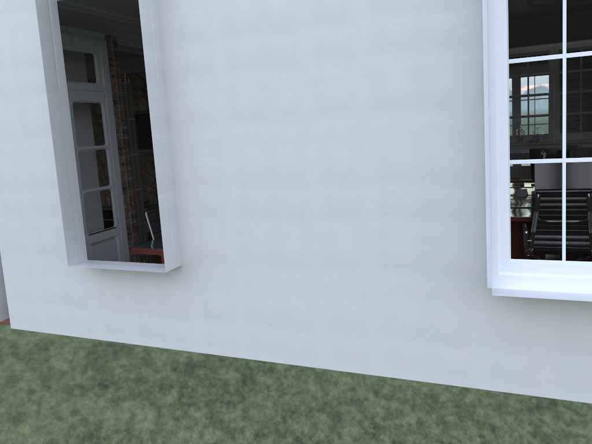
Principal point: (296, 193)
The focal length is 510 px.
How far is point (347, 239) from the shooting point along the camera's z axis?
3.38 metres

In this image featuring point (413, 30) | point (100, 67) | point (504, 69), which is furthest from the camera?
point (100, 67)

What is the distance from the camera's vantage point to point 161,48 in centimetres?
372

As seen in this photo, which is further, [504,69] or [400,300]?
[400,300]

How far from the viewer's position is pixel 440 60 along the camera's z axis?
300 centimetres

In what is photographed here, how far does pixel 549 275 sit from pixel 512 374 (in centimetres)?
71

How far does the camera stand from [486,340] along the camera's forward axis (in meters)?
3.13

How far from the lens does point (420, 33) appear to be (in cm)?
302

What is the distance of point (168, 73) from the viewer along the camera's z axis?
147 inches

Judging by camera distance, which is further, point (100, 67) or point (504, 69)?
point (100, 67)

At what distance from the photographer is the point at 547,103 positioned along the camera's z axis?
316 inches

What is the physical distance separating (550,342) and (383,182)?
52.9 inches

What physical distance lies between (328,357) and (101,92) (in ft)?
12.0

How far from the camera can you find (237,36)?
11.4 ft

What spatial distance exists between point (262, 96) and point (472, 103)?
136 cm

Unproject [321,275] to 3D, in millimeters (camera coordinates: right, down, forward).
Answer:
(175, 560, 3490)

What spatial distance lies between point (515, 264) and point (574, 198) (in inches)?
70.1

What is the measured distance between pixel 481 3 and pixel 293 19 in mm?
1144

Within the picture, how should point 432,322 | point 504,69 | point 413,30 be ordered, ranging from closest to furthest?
point 504,69 < point 413,30 < point 432,322

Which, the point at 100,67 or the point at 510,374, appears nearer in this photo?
the point at 510,374

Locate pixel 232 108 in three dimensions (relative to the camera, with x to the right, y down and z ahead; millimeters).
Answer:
(-441, -593, 3569)

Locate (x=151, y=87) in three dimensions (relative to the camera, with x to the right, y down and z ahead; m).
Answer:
(-1.02, -0.75, 3.61)

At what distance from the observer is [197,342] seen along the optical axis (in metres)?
3.98
